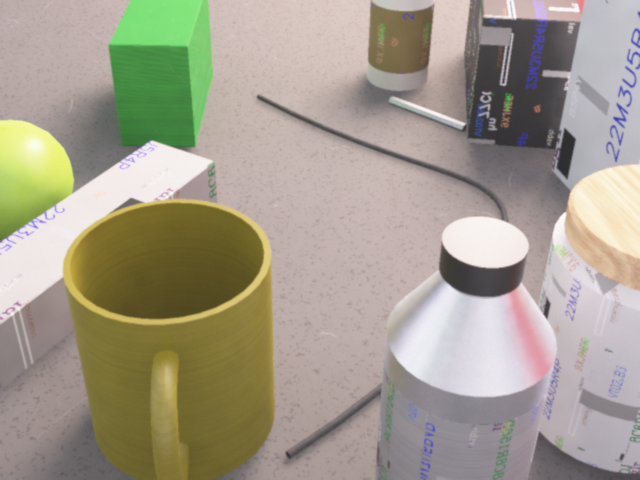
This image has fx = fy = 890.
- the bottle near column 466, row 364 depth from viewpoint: 31 cm
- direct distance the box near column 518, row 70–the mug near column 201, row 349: 36 cm
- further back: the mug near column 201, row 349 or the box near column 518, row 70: the box
